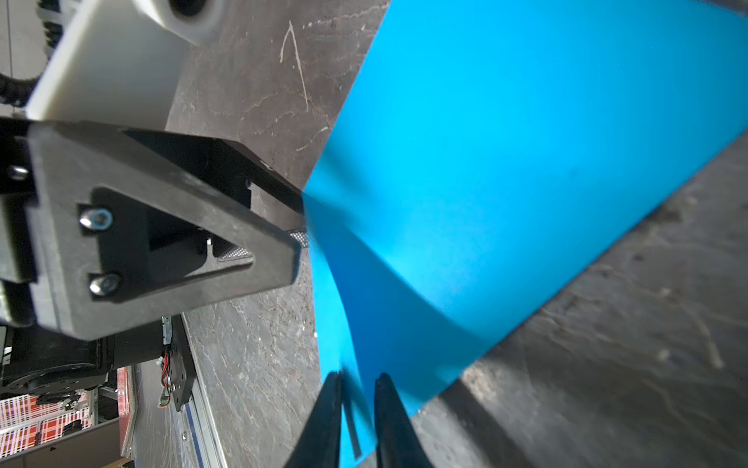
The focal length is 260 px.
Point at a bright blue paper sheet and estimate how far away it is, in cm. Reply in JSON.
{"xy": [528, 121], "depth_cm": 7.4}
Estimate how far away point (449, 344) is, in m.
0.095
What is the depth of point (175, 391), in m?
0.329
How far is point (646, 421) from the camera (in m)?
0.063
